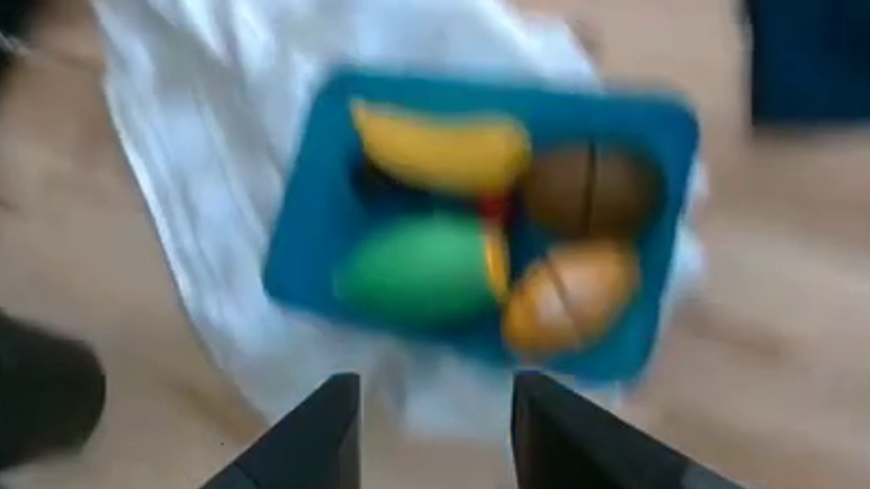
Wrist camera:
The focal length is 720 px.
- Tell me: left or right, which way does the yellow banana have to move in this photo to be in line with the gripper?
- left
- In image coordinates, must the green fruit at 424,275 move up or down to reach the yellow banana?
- up
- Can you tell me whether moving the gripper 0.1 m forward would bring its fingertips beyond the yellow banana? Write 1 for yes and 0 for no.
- 0
